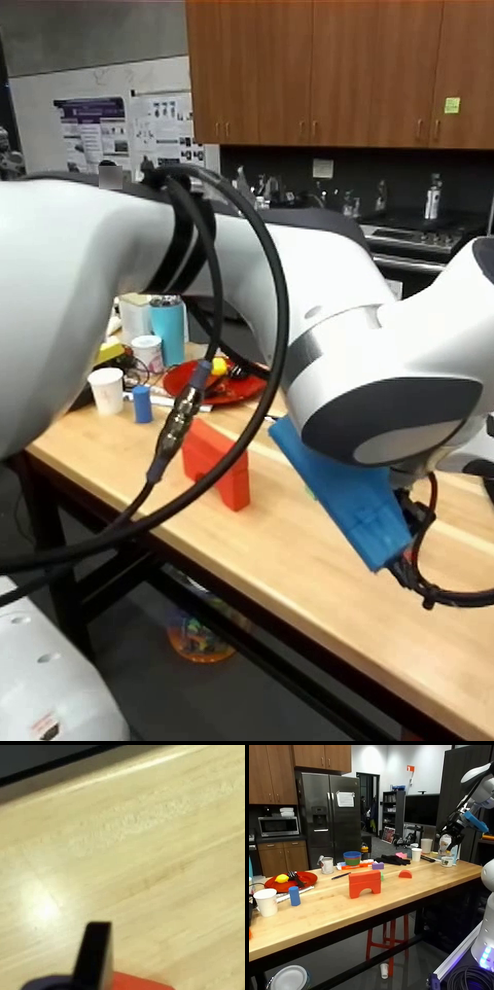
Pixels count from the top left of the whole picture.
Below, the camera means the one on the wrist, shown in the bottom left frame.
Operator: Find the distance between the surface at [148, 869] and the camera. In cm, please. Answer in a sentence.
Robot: The estimated depth of the surface at [148, 869] from the camera is 41 cm.
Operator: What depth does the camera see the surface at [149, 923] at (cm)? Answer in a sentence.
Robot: In camera coordinates, the surface at [149, 923] has a depth of 43 cm.
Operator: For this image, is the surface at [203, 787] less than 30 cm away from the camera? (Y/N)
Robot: N
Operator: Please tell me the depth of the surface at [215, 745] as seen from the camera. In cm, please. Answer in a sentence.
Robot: The range from the camera to the surface at [215, 745] is 40 cm.
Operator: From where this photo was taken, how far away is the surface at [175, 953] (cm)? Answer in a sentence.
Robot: From where the picture was taken, the surface at [175, 953] is about 46 cm away.
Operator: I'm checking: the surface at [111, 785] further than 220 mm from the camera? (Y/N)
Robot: Y
